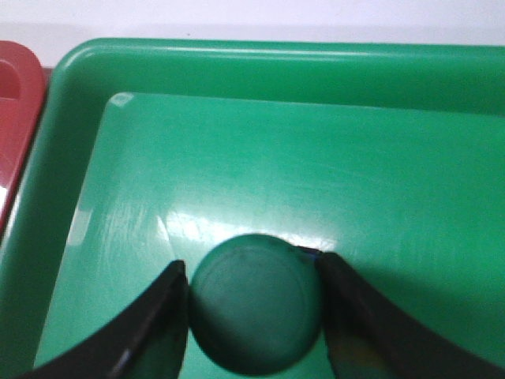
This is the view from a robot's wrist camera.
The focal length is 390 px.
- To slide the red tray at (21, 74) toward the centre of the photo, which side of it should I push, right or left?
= left
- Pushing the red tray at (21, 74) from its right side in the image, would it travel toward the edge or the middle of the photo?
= the edge
